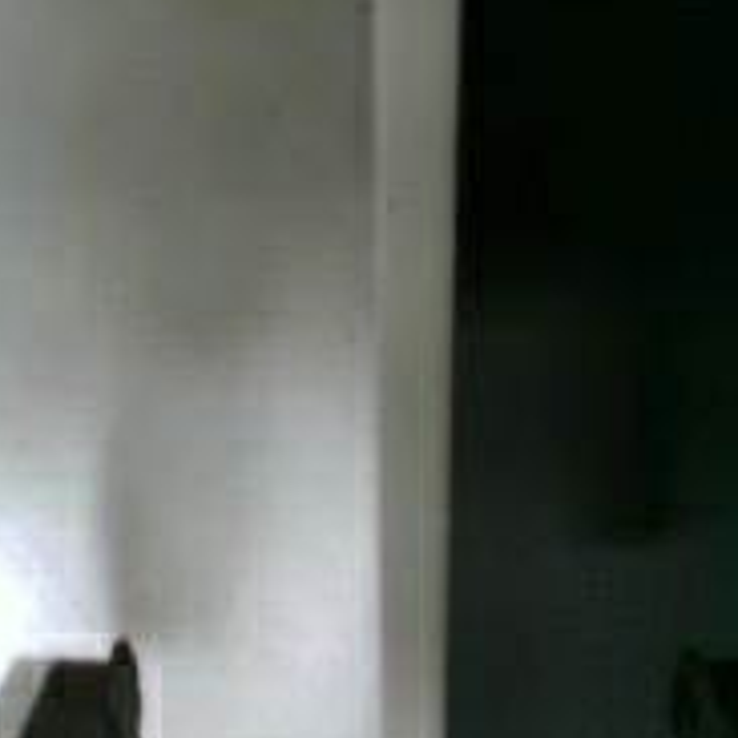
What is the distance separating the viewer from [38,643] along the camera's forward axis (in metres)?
0.097

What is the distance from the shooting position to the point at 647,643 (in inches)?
3.56

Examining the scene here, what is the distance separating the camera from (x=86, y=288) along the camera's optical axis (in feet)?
0.282

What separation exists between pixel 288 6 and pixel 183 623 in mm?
54

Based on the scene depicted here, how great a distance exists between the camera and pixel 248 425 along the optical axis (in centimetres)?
9.1

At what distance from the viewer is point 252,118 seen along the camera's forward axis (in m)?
0.082

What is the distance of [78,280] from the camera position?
3.37 inches

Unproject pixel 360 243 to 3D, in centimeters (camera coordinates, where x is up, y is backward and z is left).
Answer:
(1.0, -8.6, 0.1)

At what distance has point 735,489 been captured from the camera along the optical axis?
86 millimetres

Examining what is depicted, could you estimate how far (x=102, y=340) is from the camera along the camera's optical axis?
88 millimetres

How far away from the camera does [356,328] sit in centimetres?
8.9

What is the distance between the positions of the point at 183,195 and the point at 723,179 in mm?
67

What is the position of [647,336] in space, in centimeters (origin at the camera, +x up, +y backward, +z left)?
(0.2, -8.1, -3.5)

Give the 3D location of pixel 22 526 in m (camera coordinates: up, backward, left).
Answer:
(-0.013, -0.093, 0.051)

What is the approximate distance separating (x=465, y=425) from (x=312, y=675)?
0.120 ft
